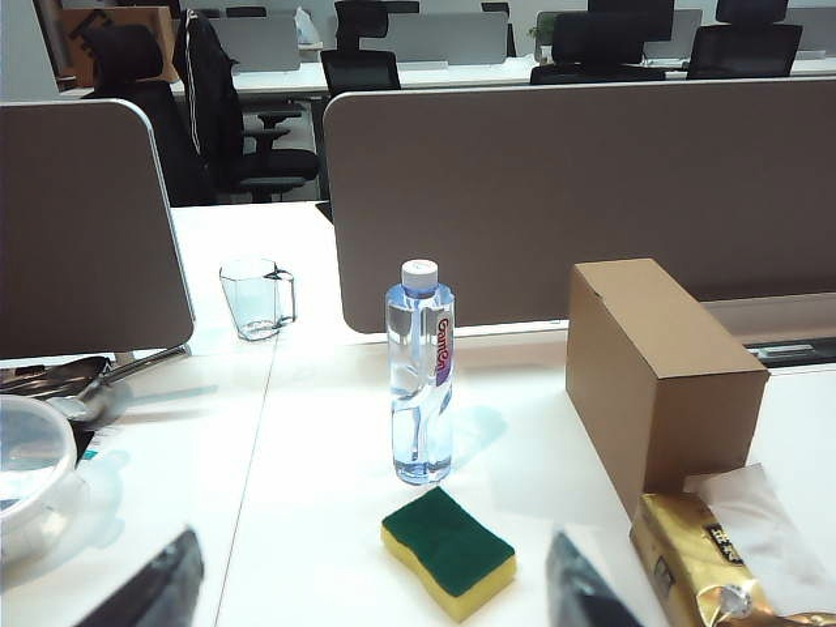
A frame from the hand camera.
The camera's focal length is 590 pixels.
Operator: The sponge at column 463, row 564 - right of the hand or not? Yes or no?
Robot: yes
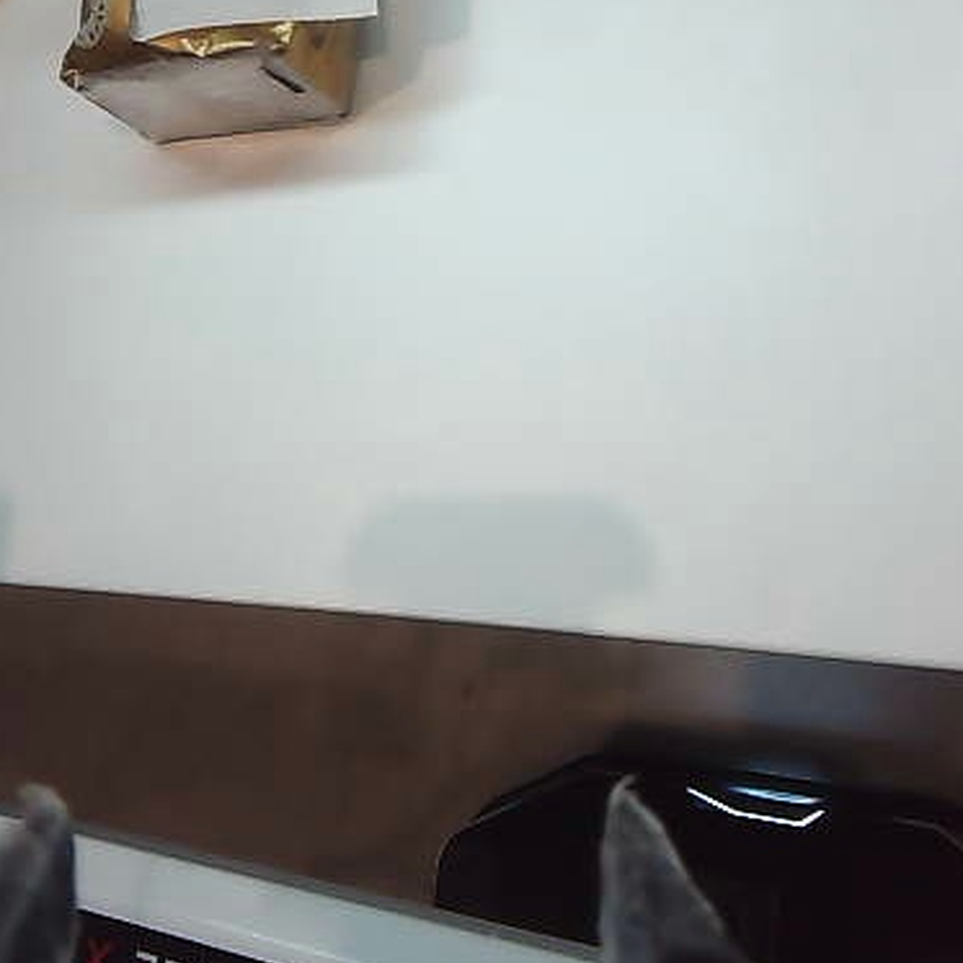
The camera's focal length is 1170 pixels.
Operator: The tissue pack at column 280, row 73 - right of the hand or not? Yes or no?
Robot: no
